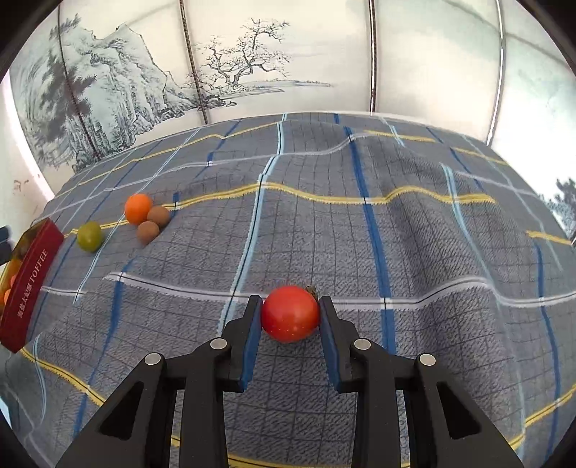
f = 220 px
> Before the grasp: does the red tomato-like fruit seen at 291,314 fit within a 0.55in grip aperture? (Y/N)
N.
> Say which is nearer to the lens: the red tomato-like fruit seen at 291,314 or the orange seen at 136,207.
The red tomato-like fruit.
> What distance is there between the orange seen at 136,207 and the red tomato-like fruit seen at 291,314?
20.7cm.
